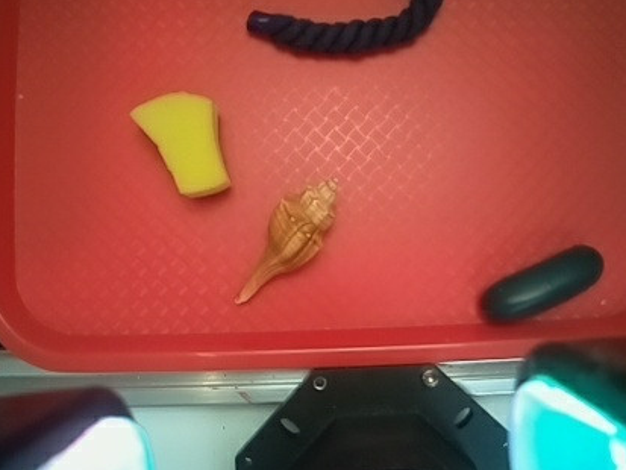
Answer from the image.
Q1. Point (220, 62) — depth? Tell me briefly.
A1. I'd say 30.0 cm.

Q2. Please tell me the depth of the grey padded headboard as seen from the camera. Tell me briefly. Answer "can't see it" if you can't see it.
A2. can't see it

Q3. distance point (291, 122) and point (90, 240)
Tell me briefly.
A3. Around 13.8 cm, point to point.

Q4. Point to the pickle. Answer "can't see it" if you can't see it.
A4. (543, 281)

